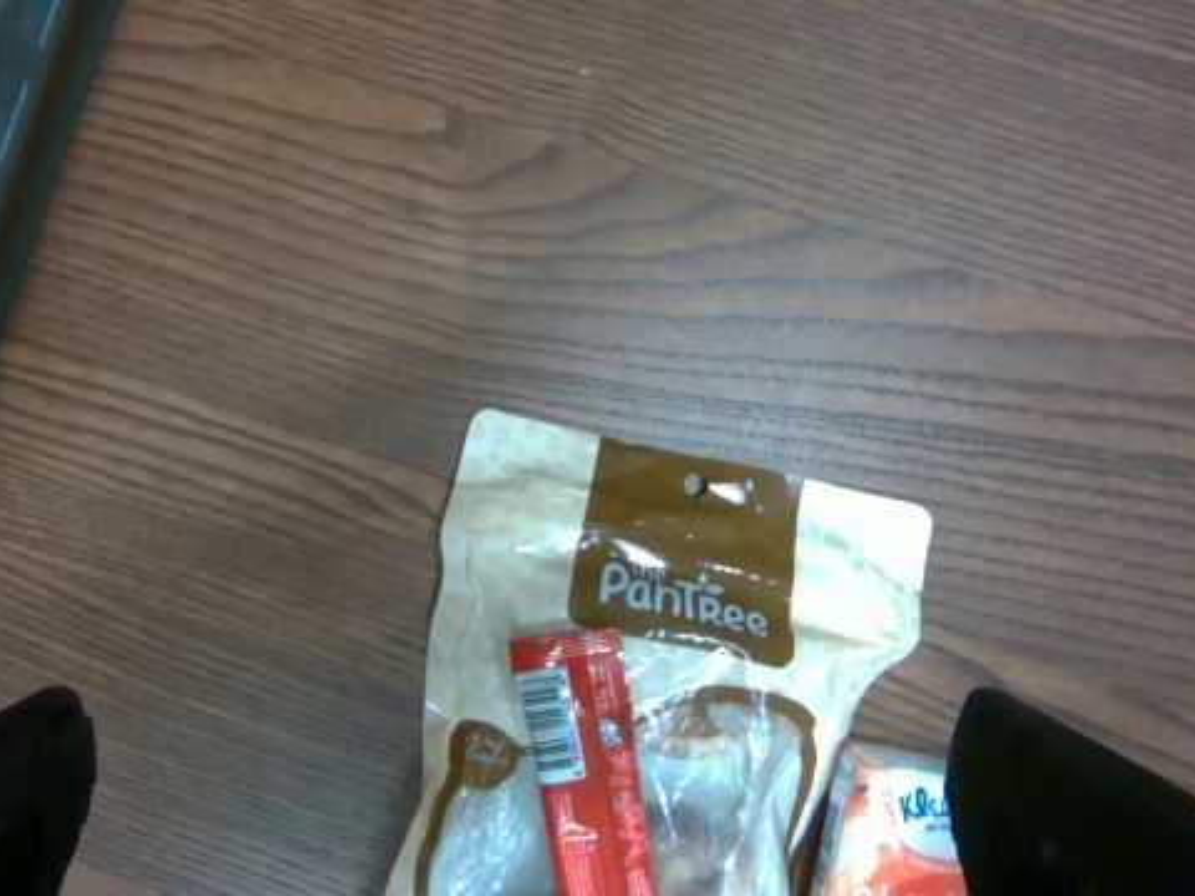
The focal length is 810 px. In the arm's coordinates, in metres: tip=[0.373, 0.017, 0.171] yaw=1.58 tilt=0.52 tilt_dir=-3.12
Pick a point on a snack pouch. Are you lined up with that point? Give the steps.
Snack pouch: pixel (745, 568)
Where the gripper would land: (508, 591)
Gap right in the image ≈ 0.075 m
Gap up in the image ≈ 0.007 m
Image right, in the arm's axes = (cos(yaw), sin(yaw)) = (cos(1.58), sin(1.58)) = (-0.009, 1.000)
Image up, in the arm's axes = (-sin(yaw), cos(yaw)) = (-1.000, -0.009)
Move = gap right * image right + gap up * image up = 0.075 * (-0.009, 1.000) + 0.007 * (-1.000, -0.009) = (-0.008, 0.075) m
Goal = tip + move = (0.373, 0.017) + (-0.008, 0.075) = (0.365, 0.092) m
Length of the move = sqrt((-0.008)^2 + 0.075^2) = 0.075 m
Lined up (within 0.02 m)? 0.075 >= 0.02, so no
